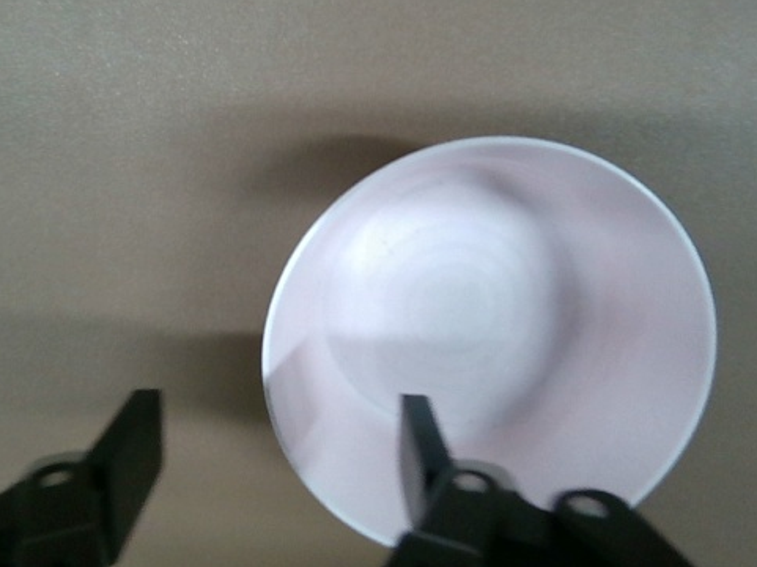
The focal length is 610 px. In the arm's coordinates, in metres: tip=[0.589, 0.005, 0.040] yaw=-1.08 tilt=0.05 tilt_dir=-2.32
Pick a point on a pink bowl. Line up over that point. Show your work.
Pink bowl: at (502, 320)
Spot straight below the gripper: (279, 445)
Offset right in the picture ≈ 0.071 m
Offset up in the picture ≈ 0.021 m
Picture right, in the arm's axes = (cos(yaw), sin(yaw)) = (cos(-1.08), sin(-1.08)) = (0.471, -0.882)
Picture up, in the arm's axes = (-sin(yaw), cos(yaw)) = (0.882, 0.471)
Move = offset right × picture right + offset up × picture up = 0.071 × (0.471, -0.882) + 0.021 × (0.882, 0.471) = (0.052, -0.053) m
Target = tip + move = (0.589, 0.005) + (0.052, -0.053) = (0.641, -0.048) m
Distance to move = √(0.052² + (-0.053)²) = 0.074 m
Lined up before the move (within 0.02 m)? 0.074 ≥ 0.02, so no
